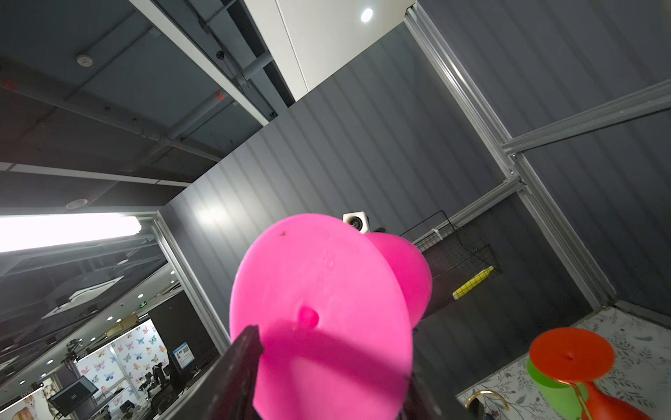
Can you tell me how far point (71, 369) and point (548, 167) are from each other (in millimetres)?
4030

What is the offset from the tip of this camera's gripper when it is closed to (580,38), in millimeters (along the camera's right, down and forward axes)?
(443, -317, 309)

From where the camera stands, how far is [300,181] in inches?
29.78

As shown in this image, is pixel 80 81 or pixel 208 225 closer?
pixel 208 225

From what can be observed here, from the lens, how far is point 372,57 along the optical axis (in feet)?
2.414

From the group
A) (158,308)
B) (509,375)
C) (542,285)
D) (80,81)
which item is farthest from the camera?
(80,81)

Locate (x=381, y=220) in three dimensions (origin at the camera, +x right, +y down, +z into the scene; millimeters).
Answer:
(181, 46, 731)

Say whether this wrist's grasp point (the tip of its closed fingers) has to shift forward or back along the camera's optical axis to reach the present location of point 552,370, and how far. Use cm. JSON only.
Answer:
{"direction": "forward", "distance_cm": 17.4}

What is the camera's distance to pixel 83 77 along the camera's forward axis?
2.182 meters

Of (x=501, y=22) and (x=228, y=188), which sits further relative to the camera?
(x=228, y=188)

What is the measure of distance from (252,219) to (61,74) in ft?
8.909

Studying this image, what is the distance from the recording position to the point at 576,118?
462 mm

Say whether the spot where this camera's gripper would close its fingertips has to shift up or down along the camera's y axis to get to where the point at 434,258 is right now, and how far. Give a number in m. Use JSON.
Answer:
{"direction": "down", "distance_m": 0.099}

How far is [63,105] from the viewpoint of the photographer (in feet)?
7.135

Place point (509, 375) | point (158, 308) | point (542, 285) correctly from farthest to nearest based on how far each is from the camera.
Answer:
point (158, 308) > point (542, 285) > point (509, 375)

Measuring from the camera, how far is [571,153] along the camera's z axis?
527 millimetres

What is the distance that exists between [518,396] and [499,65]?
746mm

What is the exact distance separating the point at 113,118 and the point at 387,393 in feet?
11.634

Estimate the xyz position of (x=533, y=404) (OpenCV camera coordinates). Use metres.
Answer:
(0.476, 0.421, 0.530)

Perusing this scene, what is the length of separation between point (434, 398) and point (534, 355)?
1.158ft

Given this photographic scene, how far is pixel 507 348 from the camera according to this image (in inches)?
27.33

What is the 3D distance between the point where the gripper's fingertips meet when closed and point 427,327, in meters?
0.762

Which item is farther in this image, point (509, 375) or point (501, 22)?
point (509, 375)

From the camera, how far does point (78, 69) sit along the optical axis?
82.81 inches

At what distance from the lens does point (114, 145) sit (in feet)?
9.185

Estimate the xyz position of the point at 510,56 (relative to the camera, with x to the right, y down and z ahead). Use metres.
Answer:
(0.426, -0.314, 0.533)
